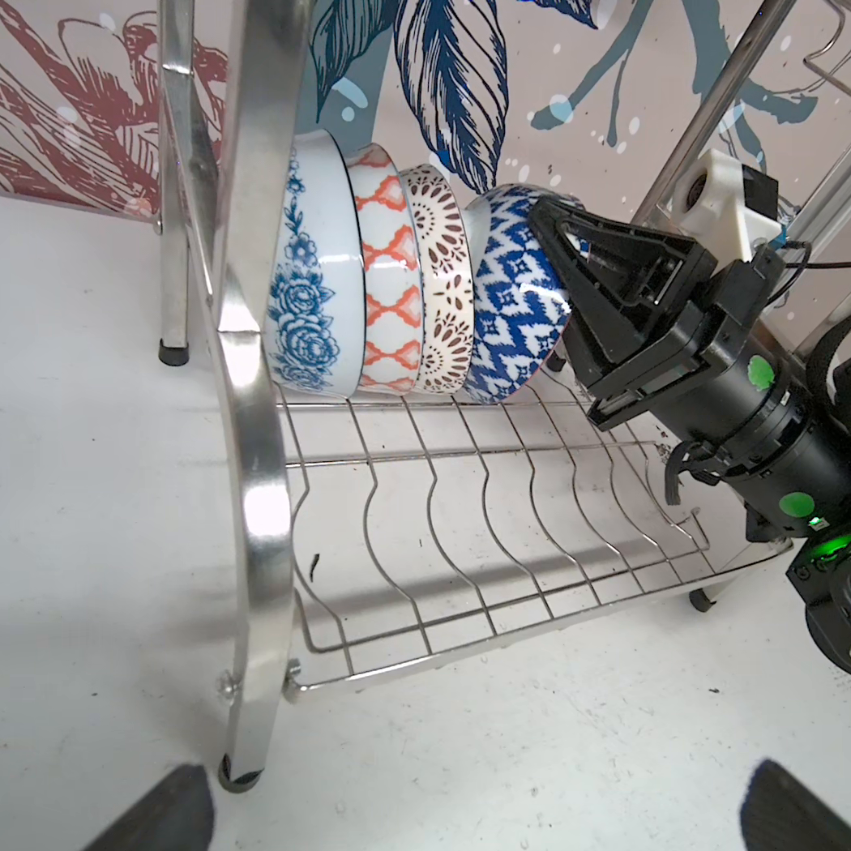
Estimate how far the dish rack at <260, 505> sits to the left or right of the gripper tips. left: 1.9 inches
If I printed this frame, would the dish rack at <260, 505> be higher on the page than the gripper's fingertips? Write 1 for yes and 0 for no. 1
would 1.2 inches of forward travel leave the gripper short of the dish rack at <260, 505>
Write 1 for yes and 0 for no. 1
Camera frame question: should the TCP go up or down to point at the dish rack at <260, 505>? up
